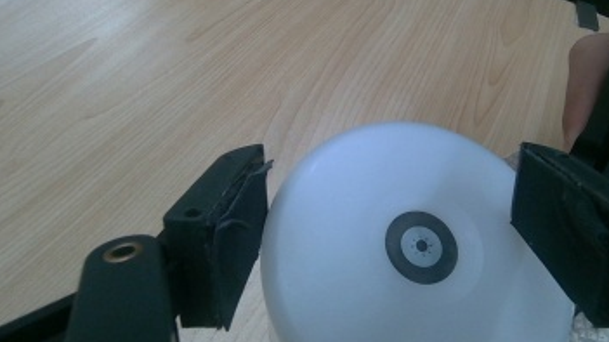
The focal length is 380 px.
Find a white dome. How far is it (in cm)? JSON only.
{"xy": [427, 287], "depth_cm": 9.2}
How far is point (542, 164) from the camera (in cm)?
8.2
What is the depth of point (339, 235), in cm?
9.7
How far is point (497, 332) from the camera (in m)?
0.090
